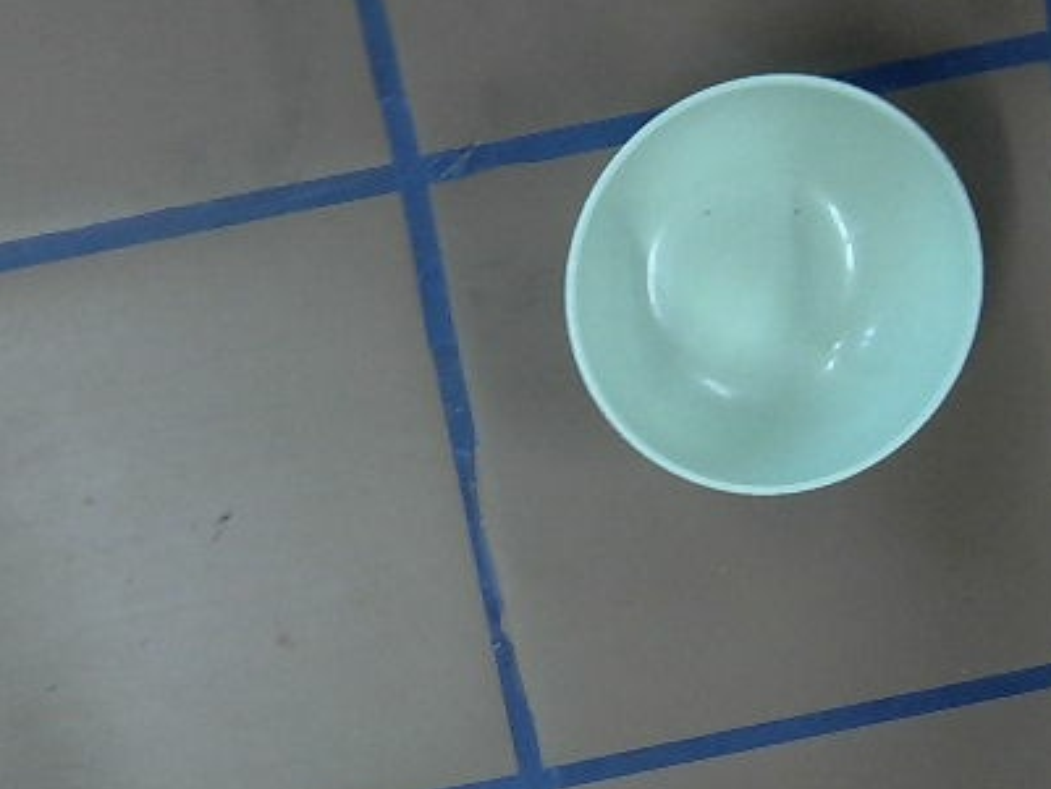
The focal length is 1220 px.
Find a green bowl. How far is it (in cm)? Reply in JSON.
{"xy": [774, 260], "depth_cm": 44.4}
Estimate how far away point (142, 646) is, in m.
0.47
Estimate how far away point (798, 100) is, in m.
0.39
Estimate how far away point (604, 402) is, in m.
0.40
